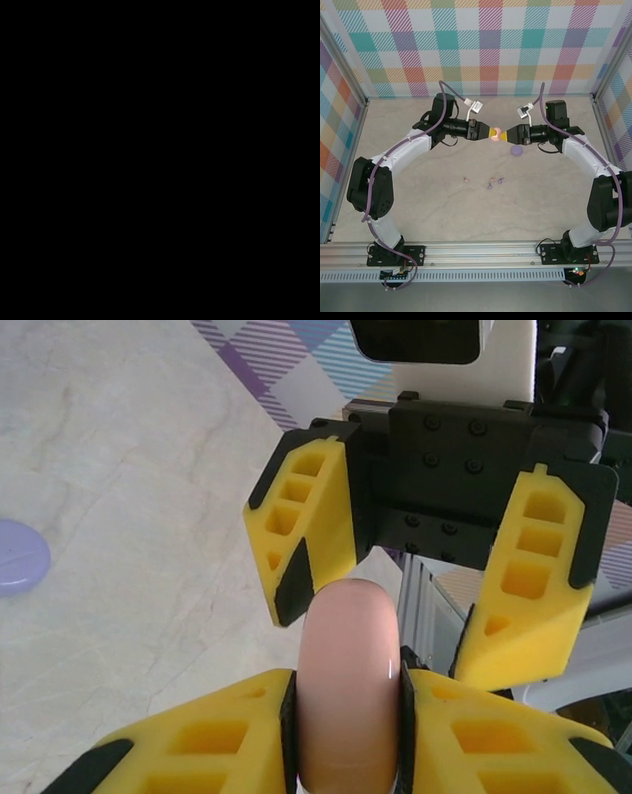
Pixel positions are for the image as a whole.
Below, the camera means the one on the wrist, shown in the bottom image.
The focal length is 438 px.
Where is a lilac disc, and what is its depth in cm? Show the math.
Pixel: (16, 557)
Edges: (23, 523), (23, 591)
Size in the image = 591 - 523 = 68 px
True size: about 4.3 cm
Depth = focal length * true size / size in the image = 438 * 4.3 / 68 = 27.7 cm
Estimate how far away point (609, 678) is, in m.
0.393
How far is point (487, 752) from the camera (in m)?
0.067
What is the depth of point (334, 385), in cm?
64.7
